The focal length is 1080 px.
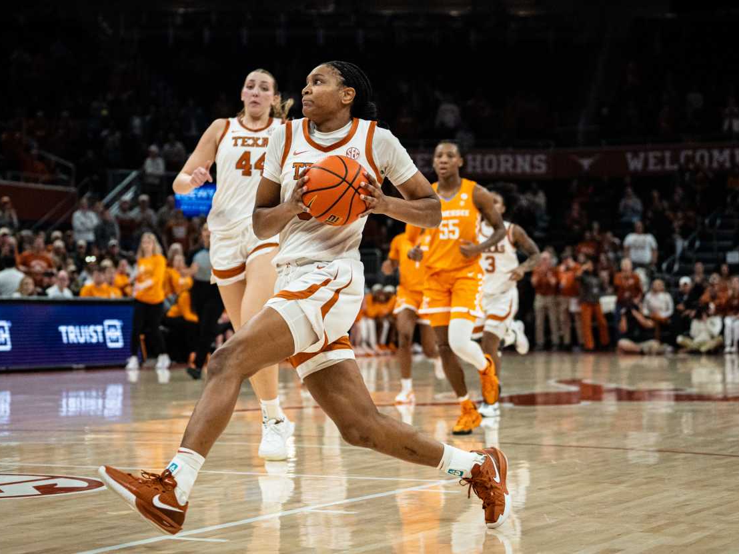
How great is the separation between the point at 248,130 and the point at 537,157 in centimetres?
2191

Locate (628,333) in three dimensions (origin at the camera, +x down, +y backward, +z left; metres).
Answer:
(1.17, -22.66, -5.42)

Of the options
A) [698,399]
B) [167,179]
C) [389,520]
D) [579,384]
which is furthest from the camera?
[167,179]

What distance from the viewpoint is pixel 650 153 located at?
2785 cm

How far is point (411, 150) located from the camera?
28.2 metres

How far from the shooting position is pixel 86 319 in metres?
16.2

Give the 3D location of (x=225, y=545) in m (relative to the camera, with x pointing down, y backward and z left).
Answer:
(1.05, -4.21, 0.56)

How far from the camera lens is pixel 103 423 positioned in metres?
8.84

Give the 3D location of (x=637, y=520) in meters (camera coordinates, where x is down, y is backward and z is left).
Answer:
(1.07, -4.74, -1.17)

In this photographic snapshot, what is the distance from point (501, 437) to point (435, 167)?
230cm

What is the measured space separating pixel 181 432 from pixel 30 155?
56.3ft

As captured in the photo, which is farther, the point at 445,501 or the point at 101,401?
the point at 101,401

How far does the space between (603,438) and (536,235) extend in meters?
19.2

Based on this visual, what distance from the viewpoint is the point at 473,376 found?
15.2 meters

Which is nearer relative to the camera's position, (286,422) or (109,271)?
(286,422)

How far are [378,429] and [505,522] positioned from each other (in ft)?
2.36

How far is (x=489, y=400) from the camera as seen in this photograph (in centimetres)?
913

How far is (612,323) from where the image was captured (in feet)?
77.3

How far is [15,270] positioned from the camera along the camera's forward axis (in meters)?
16.2

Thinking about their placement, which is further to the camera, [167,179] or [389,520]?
[167,179]

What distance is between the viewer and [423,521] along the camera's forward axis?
4784mm

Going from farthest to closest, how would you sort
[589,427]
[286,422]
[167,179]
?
[167,179], [589,427], [286,422]

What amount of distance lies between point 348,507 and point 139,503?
136 centimetres
